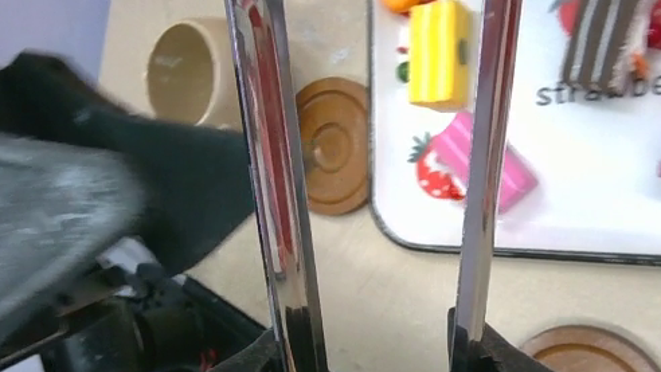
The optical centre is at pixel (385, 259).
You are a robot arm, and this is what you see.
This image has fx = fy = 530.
Along the camera's axes (x right, y down, z forward), how many cm is the tan mug from the gripper's fingertips in x, in y, and in z? Make each value positive if it lies on that axis's positive side of the fingertips. -> (-16.1, -17.5, 28.6)
